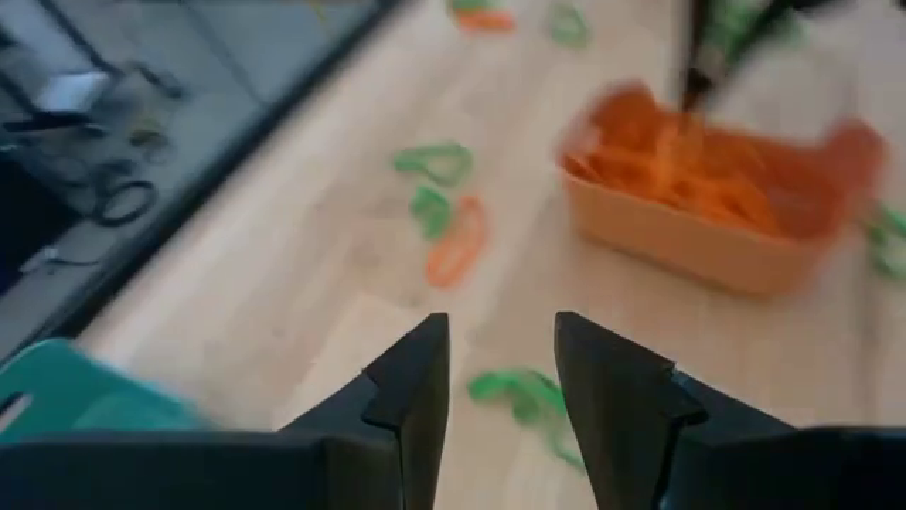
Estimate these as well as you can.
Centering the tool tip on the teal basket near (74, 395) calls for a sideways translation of 25.8 cm left.
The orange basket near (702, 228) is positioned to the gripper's right.
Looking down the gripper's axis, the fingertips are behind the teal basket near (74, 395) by 14.8 cm.
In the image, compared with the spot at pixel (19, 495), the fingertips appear higher.
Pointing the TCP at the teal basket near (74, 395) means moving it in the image down.
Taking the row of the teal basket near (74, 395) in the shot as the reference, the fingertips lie above it.
